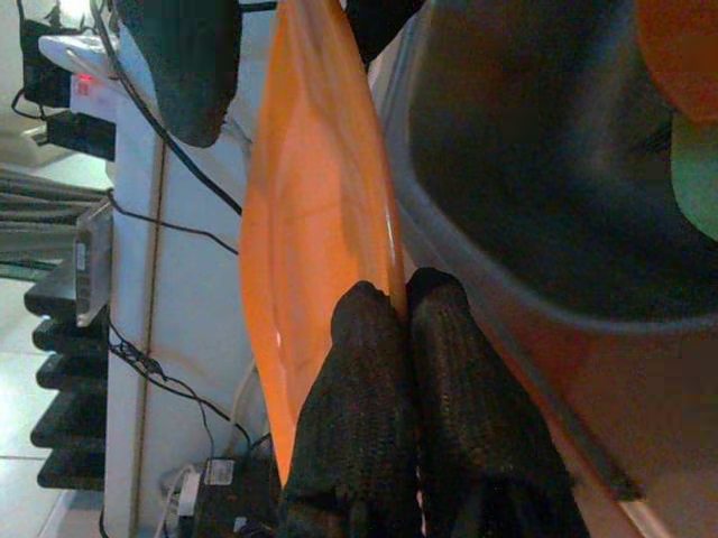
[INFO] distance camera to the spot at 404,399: 0.064 meters
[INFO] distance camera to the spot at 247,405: 0.585 meters
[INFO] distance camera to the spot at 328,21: 0.107 meters
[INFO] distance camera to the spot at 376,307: 0.081 meters
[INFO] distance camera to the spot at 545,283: 0.180 meters
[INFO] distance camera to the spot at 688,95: 0.227 meters
